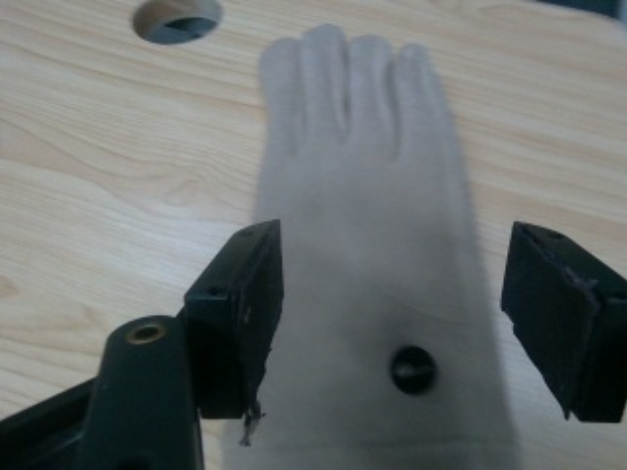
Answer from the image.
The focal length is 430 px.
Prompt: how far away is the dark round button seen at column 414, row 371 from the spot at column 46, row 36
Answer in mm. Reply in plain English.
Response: The spot at column 46, row 36 and the dark round button seen at column 414, row 371 are 255 millimetres apart.

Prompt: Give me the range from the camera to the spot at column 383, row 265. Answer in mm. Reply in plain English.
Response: The range from the camera to the spot at column 383, row 265 is 143 millimetres.

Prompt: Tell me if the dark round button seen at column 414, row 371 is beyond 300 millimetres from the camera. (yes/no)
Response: no

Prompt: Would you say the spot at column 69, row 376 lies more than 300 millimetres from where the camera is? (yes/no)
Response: no

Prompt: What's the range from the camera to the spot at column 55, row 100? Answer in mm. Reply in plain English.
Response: The spot at column 55, row 100 sits 215 millimetres from the camera.

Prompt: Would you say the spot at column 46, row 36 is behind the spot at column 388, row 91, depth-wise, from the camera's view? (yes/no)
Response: yes

